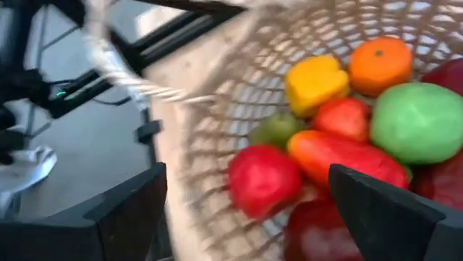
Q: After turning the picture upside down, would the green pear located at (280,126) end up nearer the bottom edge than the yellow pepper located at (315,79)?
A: no
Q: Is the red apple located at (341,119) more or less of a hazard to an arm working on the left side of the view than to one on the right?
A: less
